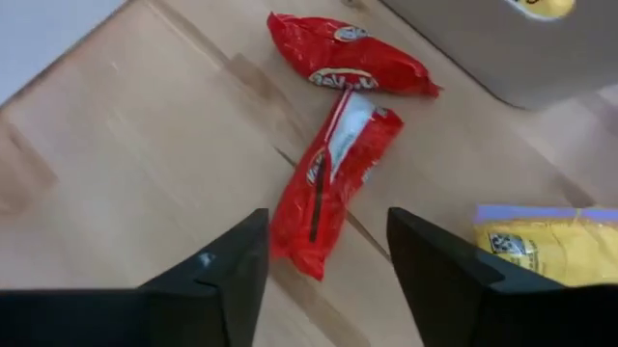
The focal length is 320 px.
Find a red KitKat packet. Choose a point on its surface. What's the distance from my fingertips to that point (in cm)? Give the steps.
Where the fingertips would meet: pixel (338, 225), depth ≈ 10.9 cm
Red KitKat packet: pixel (359, 130), depth ≈ 13.6 cm
Ahead = object depth − fingertip depth = 13.6 − 10.9 = 2.7 cm
Right of the fingertips ≈ 1.2 cm
Down from the fingertips ≈ -3.6 cm
Total distance = √(ahead² + right² + down²) = √(2.7² + 1.2² + (-3.6)²) = 4.7 cm
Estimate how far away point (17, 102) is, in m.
0.16
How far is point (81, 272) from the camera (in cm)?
14.9
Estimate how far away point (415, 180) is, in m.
0.15
